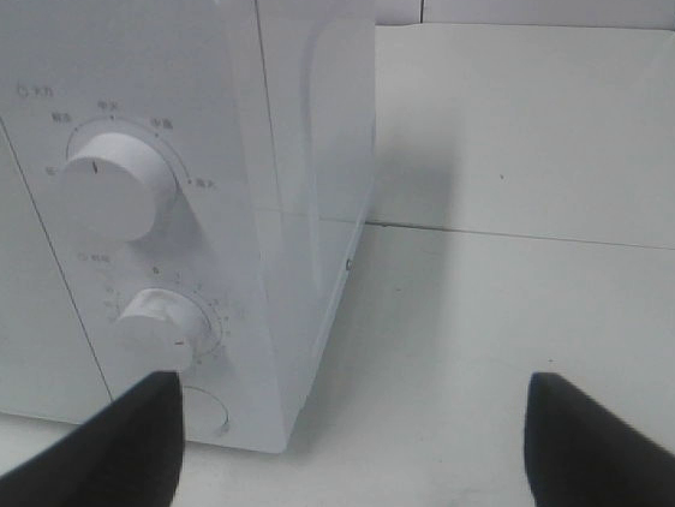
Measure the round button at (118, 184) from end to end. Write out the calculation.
Real size ≈ 4.0 cm
Edge pixels: (82, 225), (152, 147)
Size in the image = √((152 − 82)² + (225 − 147)²) = 105 px
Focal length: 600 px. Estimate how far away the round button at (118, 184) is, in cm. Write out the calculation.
Distance from the camera = focal length × real size / size in the image = 600 × 4.0 / 105 = 22.9 cm
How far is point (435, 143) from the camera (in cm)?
65.8
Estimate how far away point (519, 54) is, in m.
0.886
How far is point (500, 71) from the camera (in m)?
0.832
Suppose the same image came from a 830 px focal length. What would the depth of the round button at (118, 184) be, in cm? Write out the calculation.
Distance from the camera = focal length × real size / size in the image = 830 × 4.0 / 105 = 31.6 cm
